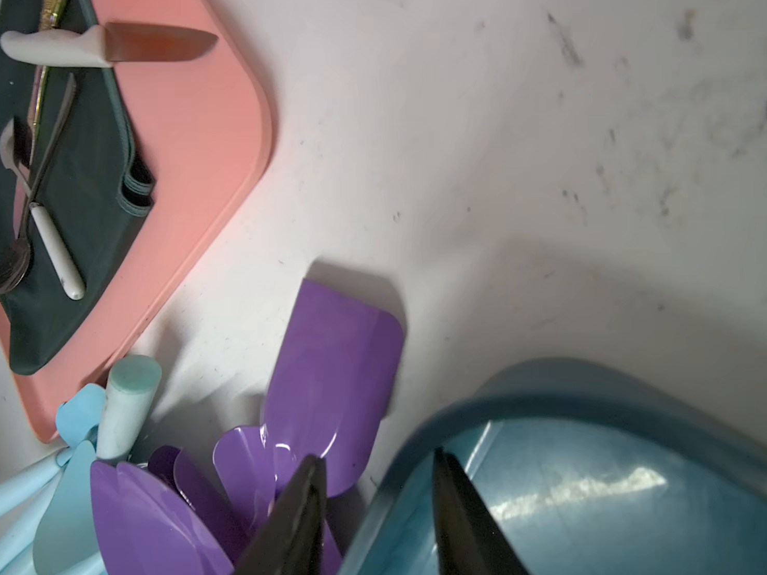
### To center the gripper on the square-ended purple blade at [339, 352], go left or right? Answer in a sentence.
To center on the square-ended purple blade at [339, 352], the arm must translate left.

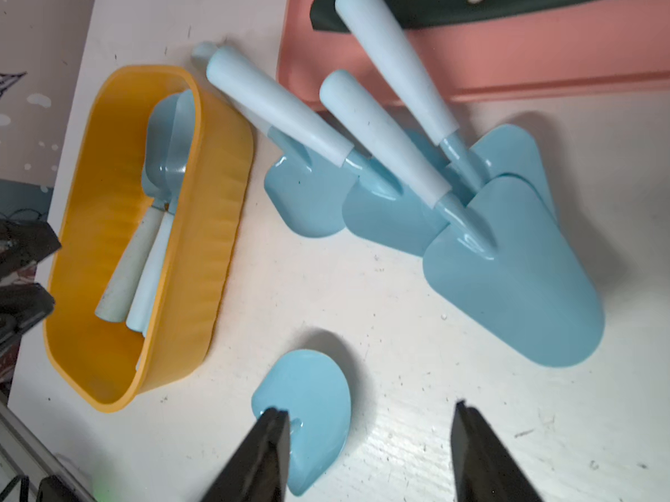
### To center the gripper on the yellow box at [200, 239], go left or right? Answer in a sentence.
To center on the yellow box at [200, 239], the arm must translate left.

